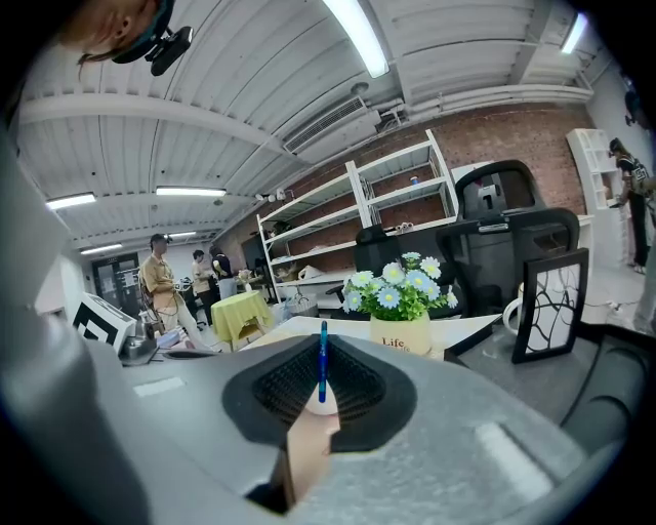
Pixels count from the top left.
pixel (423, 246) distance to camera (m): 1.3
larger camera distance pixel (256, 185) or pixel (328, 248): pixel (256, 185)
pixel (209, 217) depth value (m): 4.0
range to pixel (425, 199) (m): 1.8
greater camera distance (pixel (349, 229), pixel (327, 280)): pixel (349, 229)
